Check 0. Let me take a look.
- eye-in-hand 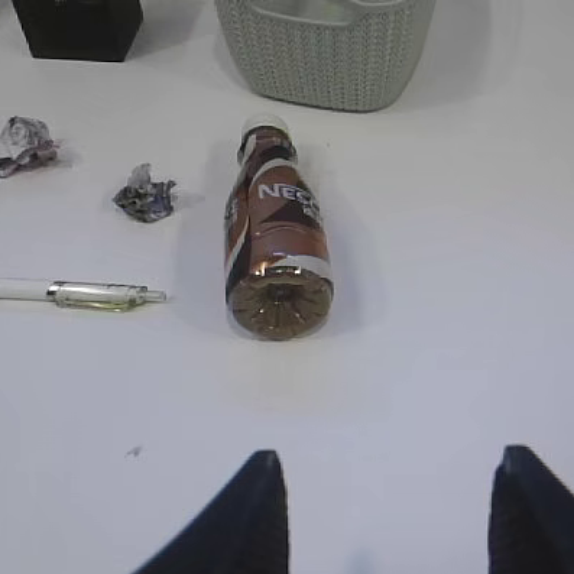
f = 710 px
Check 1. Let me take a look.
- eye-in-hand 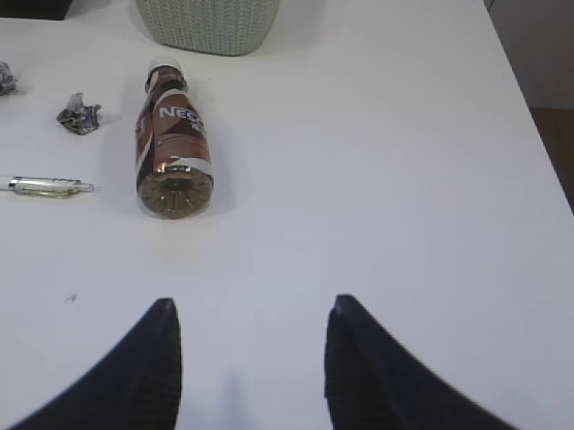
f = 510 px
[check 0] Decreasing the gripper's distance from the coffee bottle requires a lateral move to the left.
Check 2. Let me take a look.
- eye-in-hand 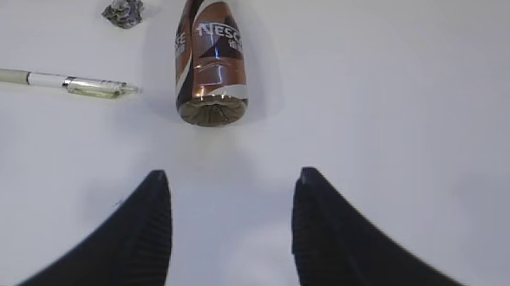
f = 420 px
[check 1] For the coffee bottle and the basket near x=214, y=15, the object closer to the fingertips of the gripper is the coffee bottle.
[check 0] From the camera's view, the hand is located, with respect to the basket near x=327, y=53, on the right.
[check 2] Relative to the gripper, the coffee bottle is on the left.
